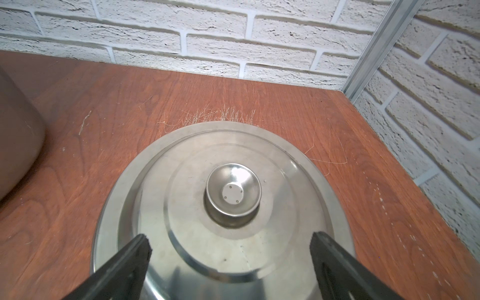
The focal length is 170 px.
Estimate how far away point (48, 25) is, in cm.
33.0
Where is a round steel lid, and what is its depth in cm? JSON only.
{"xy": [230, 249], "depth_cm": 13.9}
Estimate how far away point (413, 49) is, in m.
0.301
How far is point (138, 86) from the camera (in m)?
0.310
